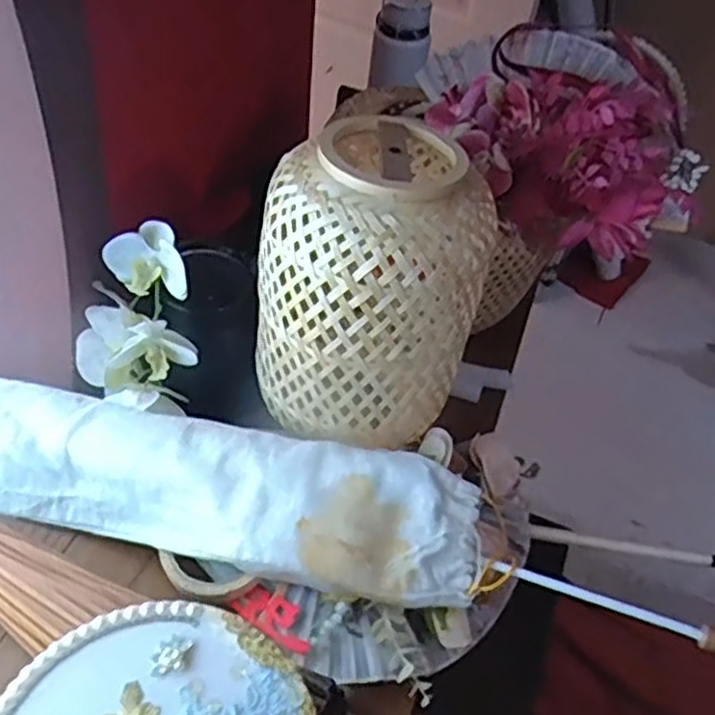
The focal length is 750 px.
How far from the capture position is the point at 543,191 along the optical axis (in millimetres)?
769

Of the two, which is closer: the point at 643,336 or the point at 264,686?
the point at 264,686

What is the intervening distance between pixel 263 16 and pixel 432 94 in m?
0.368

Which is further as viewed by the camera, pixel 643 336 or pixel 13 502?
pixel 643 336

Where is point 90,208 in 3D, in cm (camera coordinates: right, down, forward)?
(-24.0, -13.4, 67.2)

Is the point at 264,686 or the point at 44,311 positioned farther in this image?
the point at 44,311

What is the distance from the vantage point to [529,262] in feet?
2.668

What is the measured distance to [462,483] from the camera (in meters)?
0.639

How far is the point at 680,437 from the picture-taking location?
2180mm

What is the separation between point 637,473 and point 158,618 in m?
2.041

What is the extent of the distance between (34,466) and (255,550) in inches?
9.05

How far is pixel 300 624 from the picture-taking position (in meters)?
0.629

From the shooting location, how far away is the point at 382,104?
2.864 ft

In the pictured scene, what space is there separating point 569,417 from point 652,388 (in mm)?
252

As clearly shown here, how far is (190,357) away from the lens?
0.710 meters

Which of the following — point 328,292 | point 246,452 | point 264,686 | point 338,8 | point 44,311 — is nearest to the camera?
point 264,686

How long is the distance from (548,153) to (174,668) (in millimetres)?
575

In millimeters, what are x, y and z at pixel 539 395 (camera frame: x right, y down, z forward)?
(560, 117, 2304)

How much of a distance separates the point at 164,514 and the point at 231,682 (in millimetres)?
244

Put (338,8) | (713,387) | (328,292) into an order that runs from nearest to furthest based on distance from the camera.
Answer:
(328,292), (338,8), (713,387)

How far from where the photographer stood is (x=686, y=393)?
214.2 cm

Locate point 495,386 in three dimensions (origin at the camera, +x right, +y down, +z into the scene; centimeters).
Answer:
(15.9, 3.4, 86.2)

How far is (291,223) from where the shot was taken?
58.3 centimetres
